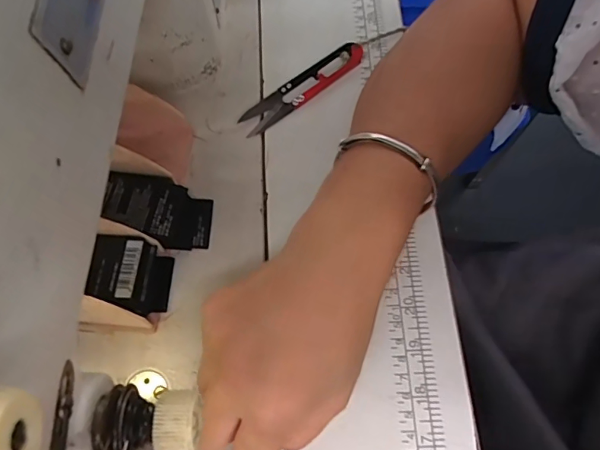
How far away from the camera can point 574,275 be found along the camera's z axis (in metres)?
0.451

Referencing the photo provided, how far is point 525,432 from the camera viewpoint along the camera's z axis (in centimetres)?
35.5

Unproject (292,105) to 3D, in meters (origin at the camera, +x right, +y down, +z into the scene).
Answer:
(-0.006, -0.086, 0.334)

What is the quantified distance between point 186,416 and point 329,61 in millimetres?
285

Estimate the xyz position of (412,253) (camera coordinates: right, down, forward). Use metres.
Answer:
(0.071, 0.018, 0.299)

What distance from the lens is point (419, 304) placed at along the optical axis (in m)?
0.285

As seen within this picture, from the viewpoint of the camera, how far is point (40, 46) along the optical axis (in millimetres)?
112

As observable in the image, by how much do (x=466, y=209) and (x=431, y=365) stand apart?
0.328m

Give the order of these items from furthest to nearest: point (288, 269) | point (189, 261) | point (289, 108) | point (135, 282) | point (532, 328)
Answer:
point (532, 328)
point (289, 108)
point (189, 261)
point (135, 282)
point (288, 269)

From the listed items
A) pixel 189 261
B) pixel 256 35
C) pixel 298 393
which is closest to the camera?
pixel 298 393

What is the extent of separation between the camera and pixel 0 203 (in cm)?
9.7

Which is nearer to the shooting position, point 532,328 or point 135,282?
point 135,282

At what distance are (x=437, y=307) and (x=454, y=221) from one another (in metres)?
0.313

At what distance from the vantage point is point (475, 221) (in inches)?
22.57

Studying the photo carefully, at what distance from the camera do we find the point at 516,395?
359 millimetres

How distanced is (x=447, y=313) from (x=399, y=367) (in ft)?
0.143

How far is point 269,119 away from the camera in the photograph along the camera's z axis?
1.088 ft

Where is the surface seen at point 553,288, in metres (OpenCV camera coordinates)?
(0.237, 0.060, 0.446)

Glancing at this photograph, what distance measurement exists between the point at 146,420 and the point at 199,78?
0.264 metres

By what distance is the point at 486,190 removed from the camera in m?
0.541

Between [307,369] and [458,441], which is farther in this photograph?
[458,441]

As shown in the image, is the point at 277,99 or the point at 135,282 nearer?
the point at 135,282

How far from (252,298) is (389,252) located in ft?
0.236
